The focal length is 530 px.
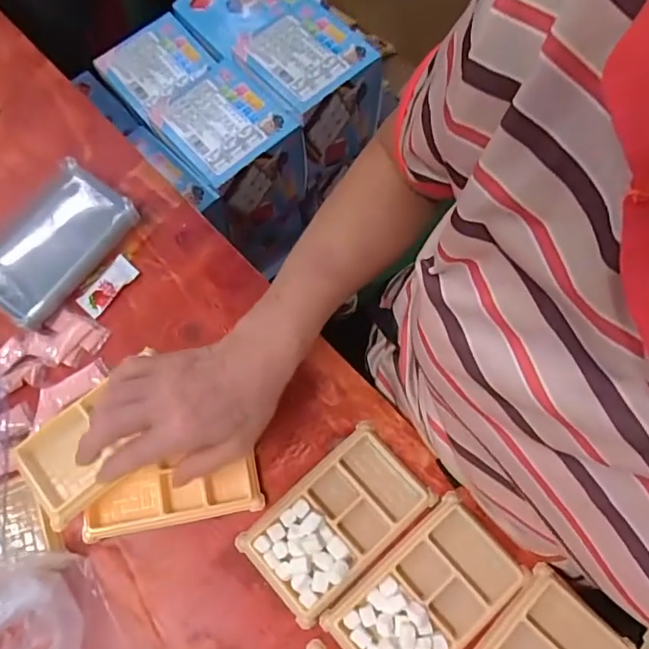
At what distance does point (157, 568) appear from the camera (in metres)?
0.387

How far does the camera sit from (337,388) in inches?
17.41

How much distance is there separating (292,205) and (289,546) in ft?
1.715

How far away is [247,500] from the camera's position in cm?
39.4

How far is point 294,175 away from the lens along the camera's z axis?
72.5 centimetres

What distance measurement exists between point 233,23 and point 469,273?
62.2 cm

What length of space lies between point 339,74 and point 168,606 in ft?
1.969

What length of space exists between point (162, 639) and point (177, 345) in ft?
0.748

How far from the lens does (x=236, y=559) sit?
0.392 meters

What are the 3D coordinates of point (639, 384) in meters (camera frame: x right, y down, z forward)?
(0.124, 0.024, 0.221)

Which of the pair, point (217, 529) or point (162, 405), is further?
point (217, 529)

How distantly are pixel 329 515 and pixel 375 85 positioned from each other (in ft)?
1.818

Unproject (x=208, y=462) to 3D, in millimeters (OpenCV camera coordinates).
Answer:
(-80, 94, 352)

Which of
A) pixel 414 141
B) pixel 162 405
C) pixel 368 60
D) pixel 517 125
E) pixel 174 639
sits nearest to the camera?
pixel 517 125

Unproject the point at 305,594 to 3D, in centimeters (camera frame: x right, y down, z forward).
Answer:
(-1.5, 19.8, 38.0)

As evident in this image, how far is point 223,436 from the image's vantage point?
344mm

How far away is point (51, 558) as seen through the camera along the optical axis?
359mm

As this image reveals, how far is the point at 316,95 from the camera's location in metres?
0.652

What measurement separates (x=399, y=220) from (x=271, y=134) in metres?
0.309

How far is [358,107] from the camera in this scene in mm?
718

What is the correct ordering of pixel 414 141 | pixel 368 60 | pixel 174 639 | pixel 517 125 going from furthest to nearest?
pixel 368 60
pixel 174 639
pixel 414 141
pixel 517 125

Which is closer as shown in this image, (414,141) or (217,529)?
(414,141)
